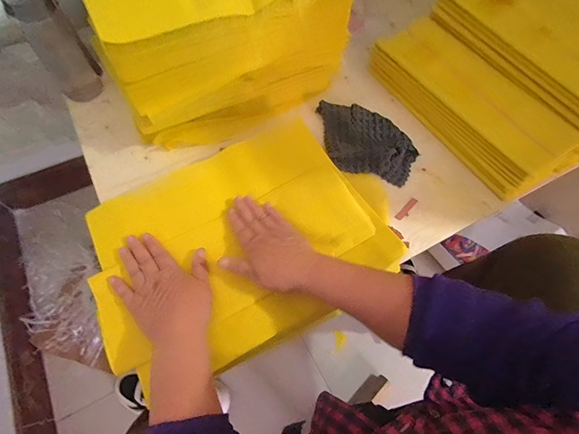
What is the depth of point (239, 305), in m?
0.40
